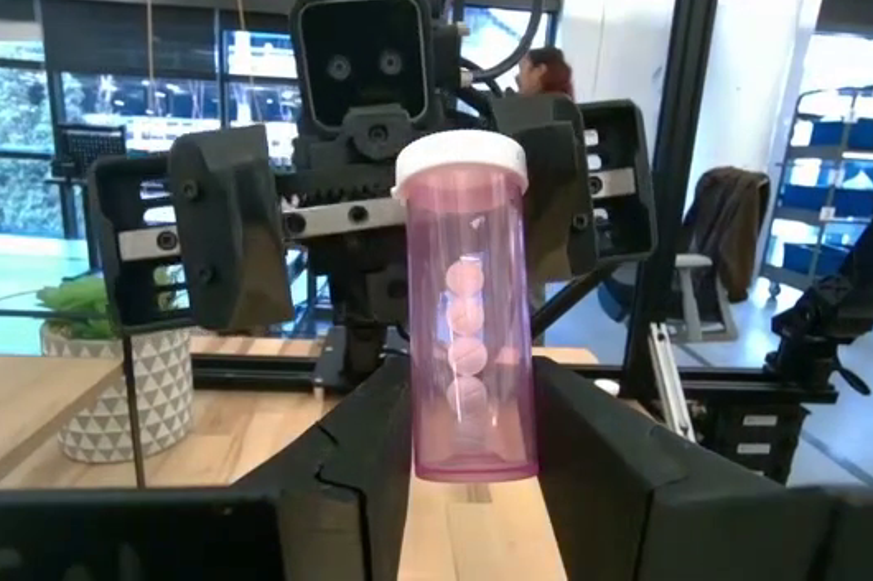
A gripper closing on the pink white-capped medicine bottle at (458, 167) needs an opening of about 22 millimetres.
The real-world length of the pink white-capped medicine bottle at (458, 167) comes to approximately 64 millimetres.
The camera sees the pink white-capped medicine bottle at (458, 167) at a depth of 102 millimetres.
